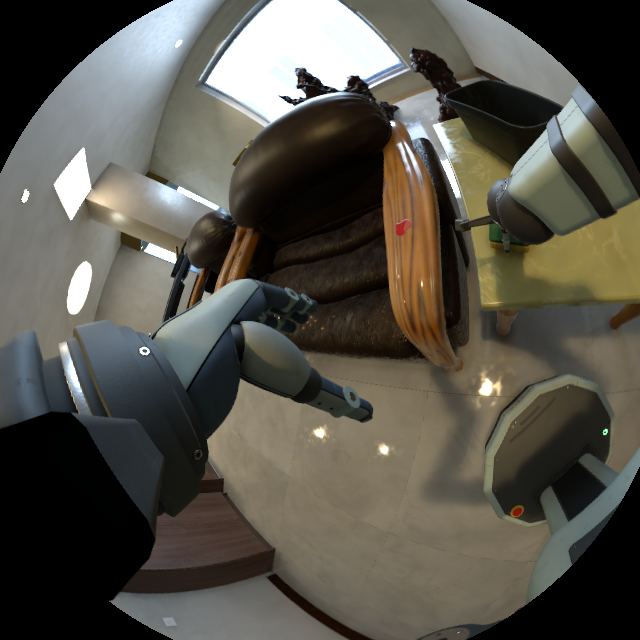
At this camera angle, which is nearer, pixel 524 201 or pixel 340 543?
pixel 524 201

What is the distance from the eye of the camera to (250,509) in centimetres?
139.5

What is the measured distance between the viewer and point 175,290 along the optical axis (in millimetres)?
2153

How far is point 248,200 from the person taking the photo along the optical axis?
82.9 cm

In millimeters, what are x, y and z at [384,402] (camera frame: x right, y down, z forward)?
(323, 414, 975)

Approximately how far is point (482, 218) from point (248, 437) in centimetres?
213.1

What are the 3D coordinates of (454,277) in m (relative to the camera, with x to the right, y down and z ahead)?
(0.385, -0.122, 0.515)

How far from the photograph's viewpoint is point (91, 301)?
2965 mm

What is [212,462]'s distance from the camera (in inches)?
84.31

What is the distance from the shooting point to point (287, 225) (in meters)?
1.10

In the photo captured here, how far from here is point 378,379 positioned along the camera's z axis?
1040mm

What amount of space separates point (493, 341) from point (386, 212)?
0.71 m

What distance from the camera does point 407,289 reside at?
39.6cm

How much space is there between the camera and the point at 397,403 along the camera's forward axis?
0.93 meters

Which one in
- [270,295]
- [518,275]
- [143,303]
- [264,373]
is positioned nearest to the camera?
[264,373]

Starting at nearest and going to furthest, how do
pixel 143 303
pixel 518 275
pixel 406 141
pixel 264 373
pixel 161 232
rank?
pixel 264 373 < pixel 518 275 < pixel 406 141 < pixel 161 232 < pixel 143 303

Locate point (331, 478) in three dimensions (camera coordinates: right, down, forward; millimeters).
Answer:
(68, 942, 1015)

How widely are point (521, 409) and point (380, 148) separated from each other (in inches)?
38.11

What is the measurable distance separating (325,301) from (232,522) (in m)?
2.22

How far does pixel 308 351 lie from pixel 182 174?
219.14 inches

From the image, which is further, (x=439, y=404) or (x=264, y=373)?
(x=439, y=404)

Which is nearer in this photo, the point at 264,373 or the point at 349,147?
the point at 264,373

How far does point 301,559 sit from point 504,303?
2.01 metres
